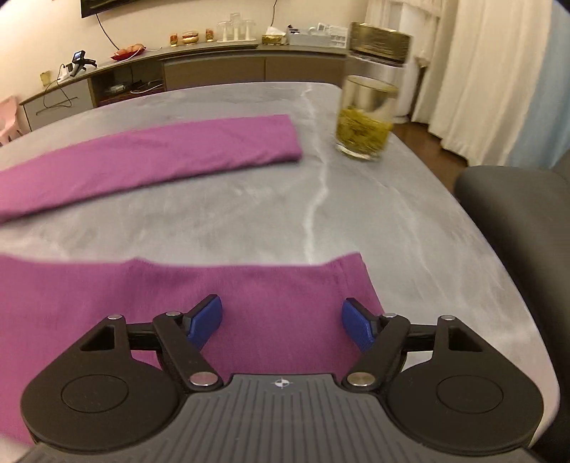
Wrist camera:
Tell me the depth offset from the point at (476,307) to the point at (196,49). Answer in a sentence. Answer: Behind the point at (476,307), at a greater camera distance, sits the point at (196,49), by 38.2 inches.
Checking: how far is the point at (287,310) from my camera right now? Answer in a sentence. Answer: The distance from the camera to the point at (287,310) comes out to 6.5 inches.
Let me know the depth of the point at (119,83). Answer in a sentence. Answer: Measured from the camera, the point at (119,83) is 49.3 inches away.
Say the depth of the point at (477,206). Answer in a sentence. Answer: In this image, the depth of the point at (477,206) is roughly 19.1 inches.
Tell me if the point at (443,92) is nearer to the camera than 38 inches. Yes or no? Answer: no
